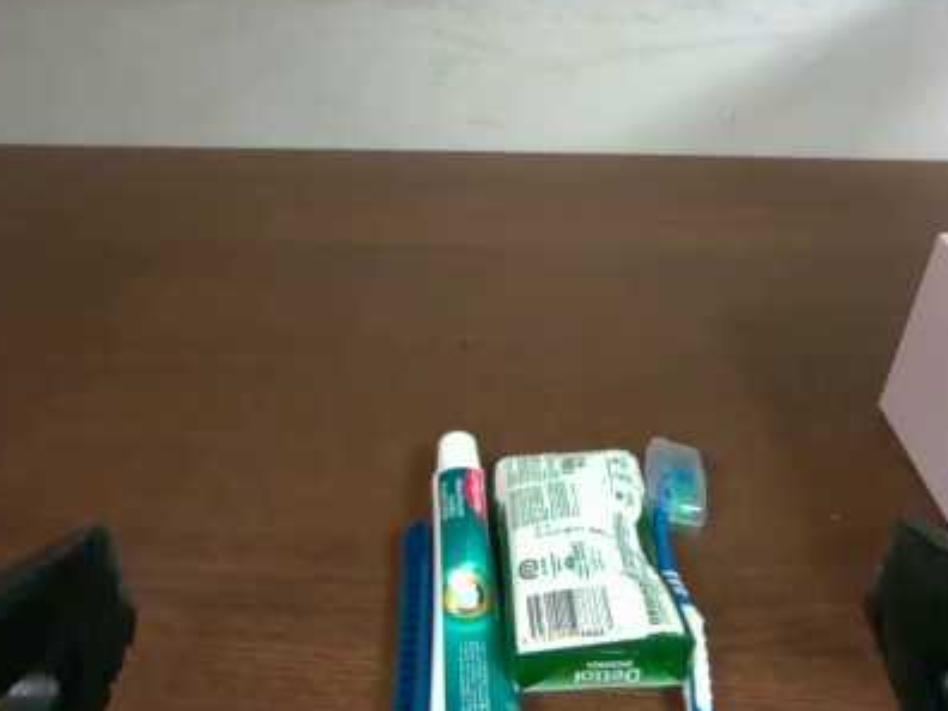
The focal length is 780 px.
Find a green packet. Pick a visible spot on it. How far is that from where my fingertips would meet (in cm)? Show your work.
Where the fingertips would meet: at (498, 565), depth ≈ 9.5 cm
Green packet: at (597, 635), depth ≈ 23.4 cm
Ahead = object depth - fingertip depth = 23.4 - 9.5 = 13.9 cm
Right of the fingertips ≈ 2.8 cm
Down from the fingertips ≈ 7.1 cm
Distance = sqrt(ahead^2 + right^2 + down^2) = sqrt(13.9^2 + 2.8^2 + 7.1^2) = 15.9 cm
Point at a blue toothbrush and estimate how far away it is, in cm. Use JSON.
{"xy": [673, 463], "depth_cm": 32.0}
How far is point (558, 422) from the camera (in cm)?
36.1
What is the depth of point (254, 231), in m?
0.515
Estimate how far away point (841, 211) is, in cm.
54.3
